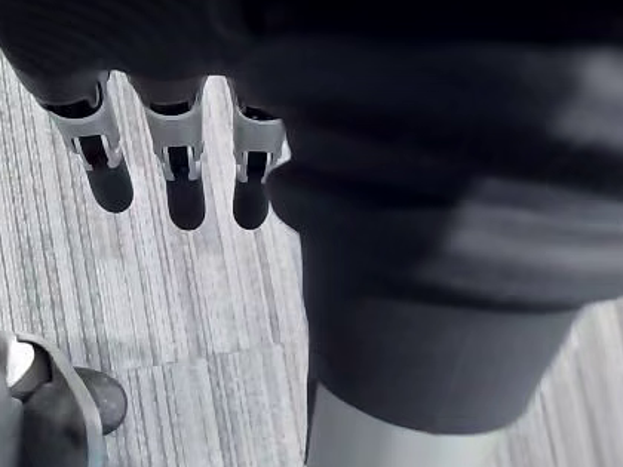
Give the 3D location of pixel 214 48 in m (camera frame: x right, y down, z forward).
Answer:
(-0.014, -0.026, 0.066)

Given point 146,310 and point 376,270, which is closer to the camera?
point 376,270

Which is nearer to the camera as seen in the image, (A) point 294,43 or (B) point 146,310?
(A) point 294,43

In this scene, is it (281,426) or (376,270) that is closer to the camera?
(376,270)

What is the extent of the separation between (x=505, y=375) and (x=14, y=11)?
0.088m

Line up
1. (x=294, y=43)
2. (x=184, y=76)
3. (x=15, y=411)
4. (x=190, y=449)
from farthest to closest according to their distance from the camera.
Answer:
(x=190, y=449), (x=15, y=411), (x=184, y=76), (x=294, y=43)

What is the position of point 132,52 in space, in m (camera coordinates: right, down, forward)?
(-0.028, -0.028, 0.071)

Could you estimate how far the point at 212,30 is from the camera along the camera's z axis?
0.063 meters

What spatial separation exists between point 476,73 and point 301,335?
485 millimetres

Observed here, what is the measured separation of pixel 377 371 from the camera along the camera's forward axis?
2.58 inches

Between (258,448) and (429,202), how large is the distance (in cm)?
46.5

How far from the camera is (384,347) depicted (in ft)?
0.208

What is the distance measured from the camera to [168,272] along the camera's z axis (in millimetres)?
450

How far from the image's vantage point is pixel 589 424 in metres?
0.765

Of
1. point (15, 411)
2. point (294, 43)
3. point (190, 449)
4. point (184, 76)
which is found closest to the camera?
point (294, 43)

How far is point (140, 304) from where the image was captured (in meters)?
0.426

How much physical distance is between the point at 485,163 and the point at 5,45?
79mm

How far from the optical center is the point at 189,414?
1.393 feet

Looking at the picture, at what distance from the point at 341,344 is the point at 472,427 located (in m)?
0.023

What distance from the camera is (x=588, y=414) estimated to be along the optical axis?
2.520ft

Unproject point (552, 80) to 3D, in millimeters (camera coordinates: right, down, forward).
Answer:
(23, -14, 46)

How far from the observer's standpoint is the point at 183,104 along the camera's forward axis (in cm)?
11.9

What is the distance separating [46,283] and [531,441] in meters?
0.697
